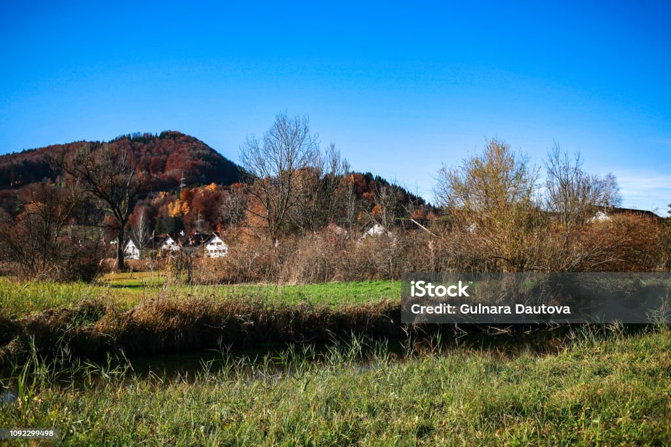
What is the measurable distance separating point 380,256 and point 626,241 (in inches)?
342

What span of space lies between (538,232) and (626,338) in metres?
5.64

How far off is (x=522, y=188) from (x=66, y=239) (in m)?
17.6

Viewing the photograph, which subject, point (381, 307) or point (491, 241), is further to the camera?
point (491, 241)

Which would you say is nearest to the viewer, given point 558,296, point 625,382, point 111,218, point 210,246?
point 625,382

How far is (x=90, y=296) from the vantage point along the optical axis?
1001 cm

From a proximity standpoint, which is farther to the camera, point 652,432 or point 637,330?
point 637,330

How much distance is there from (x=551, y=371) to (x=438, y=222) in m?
12.7

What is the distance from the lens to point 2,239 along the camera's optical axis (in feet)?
49.2

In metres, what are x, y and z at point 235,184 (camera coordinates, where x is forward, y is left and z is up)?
(54.88, 11.77, 4.63)

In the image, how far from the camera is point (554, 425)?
4141 mm

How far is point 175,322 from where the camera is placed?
31.4 feet

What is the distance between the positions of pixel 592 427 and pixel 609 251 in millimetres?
12237

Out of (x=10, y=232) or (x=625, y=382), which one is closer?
(x=625, y=382)

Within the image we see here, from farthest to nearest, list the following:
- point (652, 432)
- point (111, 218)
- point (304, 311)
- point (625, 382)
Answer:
point (111, 218)
point (304, 311)
point (625, 382)
point (652, 432)

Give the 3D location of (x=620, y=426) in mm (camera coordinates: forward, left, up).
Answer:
(4059, -2480, -1770)

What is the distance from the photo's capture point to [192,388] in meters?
5.22

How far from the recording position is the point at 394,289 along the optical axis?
14.4 metres

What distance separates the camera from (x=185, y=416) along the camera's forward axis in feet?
14.0

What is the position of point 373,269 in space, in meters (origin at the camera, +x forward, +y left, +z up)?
(18.66, -1.51, -1.86)

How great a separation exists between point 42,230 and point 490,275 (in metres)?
14.9

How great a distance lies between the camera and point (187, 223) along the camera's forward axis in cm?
6097

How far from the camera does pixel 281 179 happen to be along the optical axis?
27625 mm
